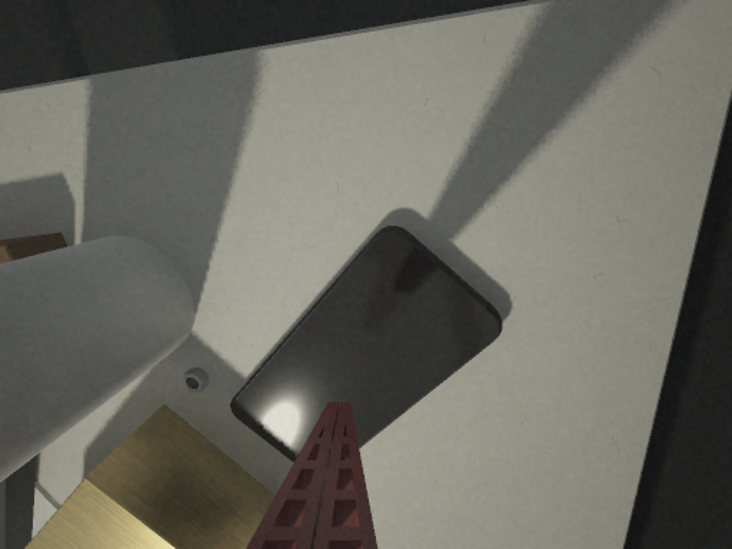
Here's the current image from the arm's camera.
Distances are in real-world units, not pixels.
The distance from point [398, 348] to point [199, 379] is 121 mm.
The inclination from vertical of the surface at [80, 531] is 90°.
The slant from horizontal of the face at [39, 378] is 90°.
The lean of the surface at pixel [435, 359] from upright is 90°.
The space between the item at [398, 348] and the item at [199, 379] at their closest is 19 mm.
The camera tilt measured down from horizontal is 68°.
